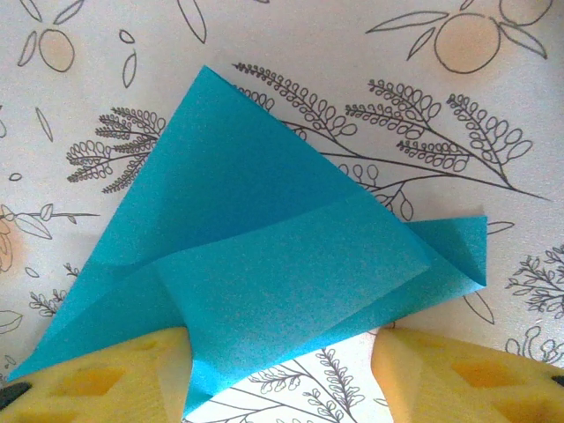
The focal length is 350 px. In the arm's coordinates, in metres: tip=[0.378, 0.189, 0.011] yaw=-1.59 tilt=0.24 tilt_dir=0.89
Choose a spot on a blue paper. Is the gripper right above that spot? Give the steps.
Blue paper: at (240, 238)
Spot straight below the gripper: (288, 342)
Error right in the image ≈ -0.012 m
Error up in the image ≈ 0.031 m
Image right, in the arm's axes = (cos(yaw), sin(yaw)) = (cos(-1.59), sin(-1.59)) = (-0.019, -1.000)
Image up, in the arm's axes = (-sin(yaw), cos(yaw)) = (1.000, -0.019)
Move = error right × image right + error up × image up = -0.012 × (-0.019, -1.000) + 0.031 × (1.000, -0.019) = (0.031, 0.011) m
Goal = tip + move = (0.378, 0.189) + (0.031, 0.011) = (0.409, 0.200) m
Length of the move = √(0.031² + 0.011²) = 0.033 m
Lined up (within 0.02 m)? 0.033 ≥ 0.02, so no
